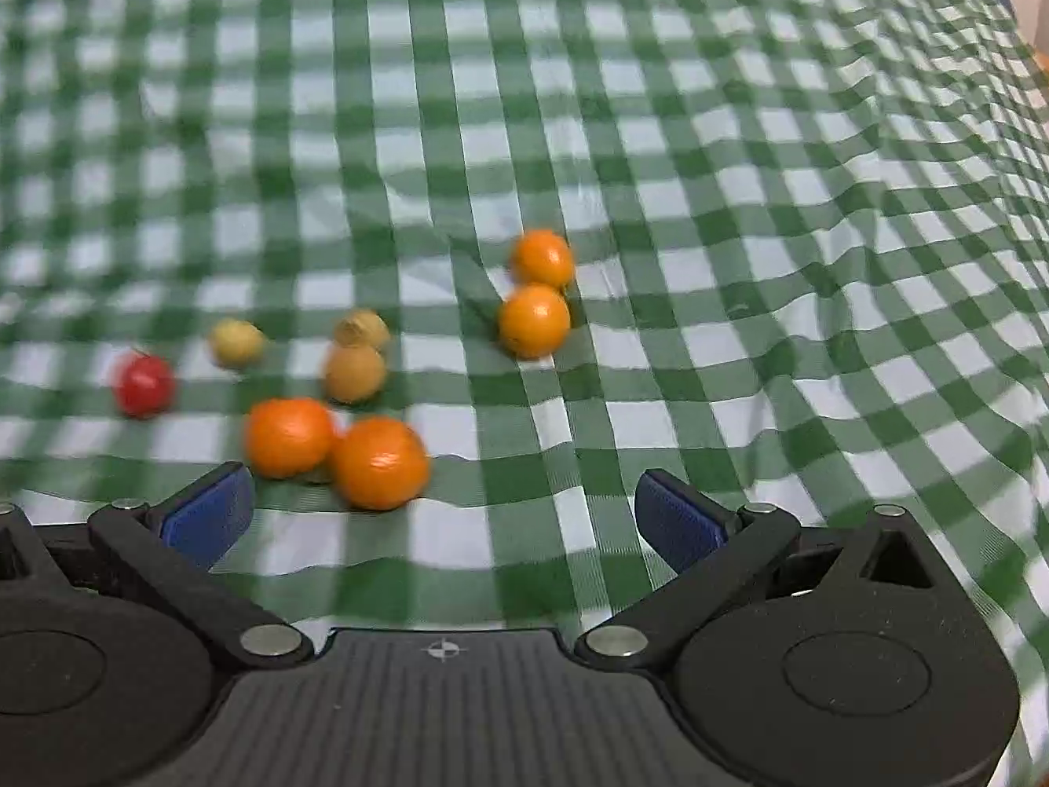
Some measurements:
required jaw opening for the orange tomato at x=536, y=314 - 4 centimeters
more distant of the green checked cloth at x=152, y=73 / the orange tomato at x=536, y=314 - the green checked cloth
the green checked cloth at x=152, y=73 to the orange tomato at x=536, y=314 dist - 36 centimeters
